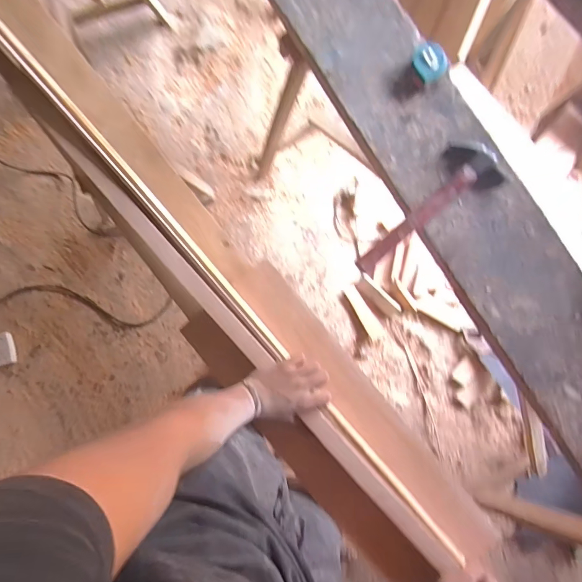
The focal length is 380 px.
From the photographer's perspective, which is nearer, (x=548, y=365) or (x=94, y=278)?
(x=548, y=365)

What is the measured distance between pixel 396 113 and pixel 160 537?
775 mm

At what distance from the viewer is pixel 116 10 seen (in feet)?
4.577

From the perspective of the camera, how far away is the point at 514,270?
72.8 cm

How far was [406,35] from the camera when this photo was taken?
76.4cm

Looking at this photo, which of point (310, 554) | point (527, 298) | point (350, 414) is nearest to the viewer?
point (310, 554)

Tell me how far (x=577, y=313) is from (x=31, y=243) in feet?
5.462

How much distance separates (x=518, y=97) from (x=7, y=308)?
196.4cm

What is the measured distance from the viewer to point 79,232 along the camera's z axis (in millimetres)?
1415

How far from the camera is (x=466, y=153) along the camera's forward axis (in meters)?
0.721

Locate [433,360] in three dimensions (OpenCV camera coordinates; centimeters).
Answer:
(50.8, 24.9, 136.6)

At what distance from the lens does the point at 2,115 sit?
1458mm

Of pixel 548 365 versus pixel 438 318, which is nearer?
pixel 548 365

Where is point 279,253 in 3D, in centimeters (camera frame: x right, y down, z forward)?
(-4.2, -13.7, 139.9)

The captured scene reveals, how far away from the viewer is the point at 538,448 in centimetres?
107.4

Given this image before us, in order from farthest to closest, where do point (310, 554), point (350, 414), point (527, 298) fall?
1. point (527, 298)
2. point (350, 414)
3. point (310, 554)

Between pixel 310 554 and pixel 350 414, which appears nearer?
pixel 310 554

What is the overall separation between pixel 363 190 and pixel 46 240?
46.66 inches

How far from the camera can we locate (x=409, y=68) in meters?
0.746

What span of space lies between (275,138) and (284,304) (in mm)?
675

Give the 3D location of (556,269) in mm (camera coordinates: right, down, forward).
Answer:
(501, -40, 723)

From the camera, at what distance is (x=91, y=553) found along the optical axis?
0.184m

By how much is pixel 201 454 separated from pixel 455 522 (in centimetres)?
50.3
